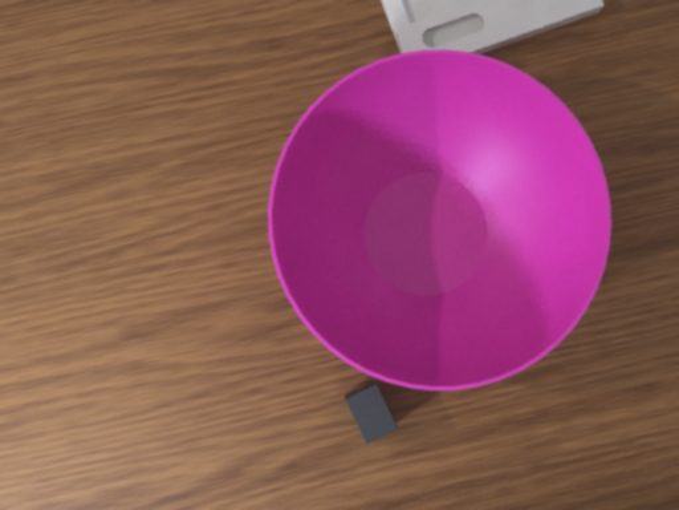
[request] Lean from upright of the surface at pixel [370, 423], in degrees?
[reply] 90 deg
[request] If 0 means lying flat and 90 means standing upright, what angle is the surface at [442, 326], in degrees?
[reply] 40 deg
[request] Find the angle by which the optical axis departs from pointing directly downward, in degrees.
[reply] 5 deg
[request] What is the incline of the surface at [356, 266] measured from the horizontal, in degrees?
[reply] 34 deg
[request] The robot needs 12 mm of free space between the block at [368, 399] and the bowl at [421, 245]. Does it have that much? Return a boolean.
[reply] true
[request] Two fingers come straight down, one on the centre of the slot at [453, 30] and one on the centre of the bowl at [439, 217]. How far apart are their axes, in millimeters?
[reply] 174 mm
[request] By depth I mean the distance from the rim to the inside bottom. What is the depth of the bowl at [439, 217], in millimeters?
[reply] 110 mm
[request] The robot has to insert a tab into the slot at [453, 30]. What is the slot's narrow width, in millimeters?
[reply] 17 mm
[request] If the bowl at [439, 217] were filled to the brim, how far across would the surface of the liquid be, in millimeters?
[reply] 248 mm
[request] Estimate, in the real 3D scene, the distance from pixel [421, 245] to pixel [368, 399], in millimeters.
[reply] 142 mm
